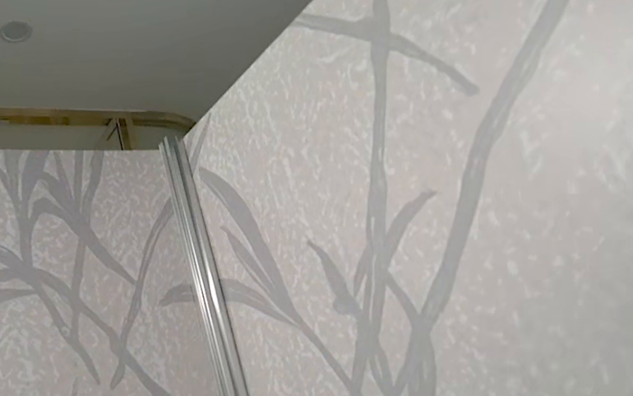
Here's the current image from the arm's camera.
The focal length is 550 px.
> Between the surface at (184, 246) and the surface at (462, 365), which is at greater depth?
the surface at (184, 246)
> Range to the surface at (620, 333)?
54.3 centimeters
> Between the surface at (358, 132) and the surface at (510, 225), what's closest to the camera?
the surface at (510, 225)
> Camera-to-surface at (161, 365) range?
81.2 centimeters
